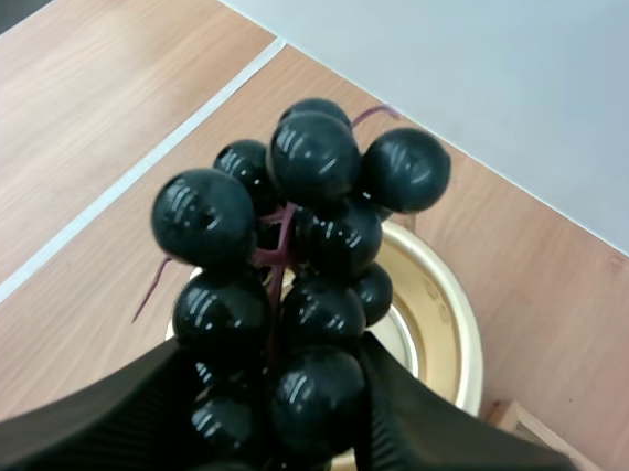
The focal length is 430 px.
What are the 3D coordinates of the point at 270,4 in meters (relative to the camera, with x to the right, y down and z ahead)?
(-0.038, -0.204, 0.375)

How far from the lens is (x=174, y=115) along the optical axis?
1.225 feet

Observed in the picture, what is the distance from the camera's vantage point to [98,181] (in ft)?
1.149

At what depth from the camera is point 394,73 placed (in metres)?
0.335

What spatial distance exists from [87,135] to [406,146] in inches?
13.83

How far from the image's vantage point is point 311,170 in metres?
0.094

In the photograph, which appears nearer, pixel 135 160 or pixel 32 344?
pixel 32 344

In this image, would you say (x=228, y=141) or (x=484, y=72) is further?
(x=228, y=141)

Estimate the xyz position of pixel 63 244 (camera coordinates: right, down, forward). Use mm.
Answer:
(-192, 7, 329)

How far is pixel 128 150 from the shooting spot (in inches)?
14.20

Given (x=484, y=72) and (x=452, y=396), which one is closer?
(x=452, y=396)

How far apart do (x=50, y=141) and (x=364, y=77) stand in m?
0.274

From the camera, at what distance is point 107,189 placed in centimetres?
34.7

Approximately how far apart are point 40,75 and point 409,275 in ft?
1.263

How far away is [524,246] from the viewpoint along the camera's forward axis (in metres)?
0.315

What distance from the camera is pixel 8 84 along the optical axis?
0.393 meters

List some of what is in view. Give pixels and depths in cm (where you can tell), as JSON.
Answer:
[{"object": "pot", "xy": [444, 317], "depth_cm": 22.6}, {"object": "grapes", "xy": [324, 312]}]

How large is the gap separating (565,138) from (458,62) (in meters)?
0.086
